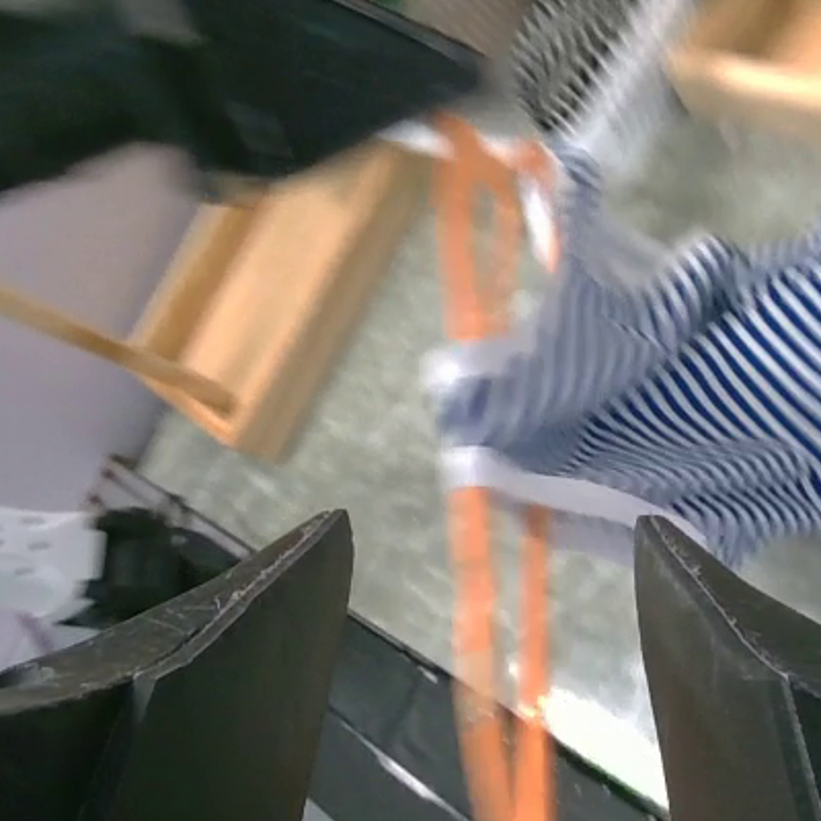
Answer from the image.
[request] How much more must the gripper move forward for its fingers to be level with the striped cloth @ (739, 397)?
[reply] ~17.1 centimeters
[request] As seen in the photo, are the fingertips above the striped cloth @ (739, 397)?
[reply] No
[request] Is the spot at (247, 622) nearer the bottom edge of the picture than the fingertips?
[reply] Yes
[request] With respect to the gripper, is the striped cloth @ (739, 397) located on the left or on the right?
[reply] Right
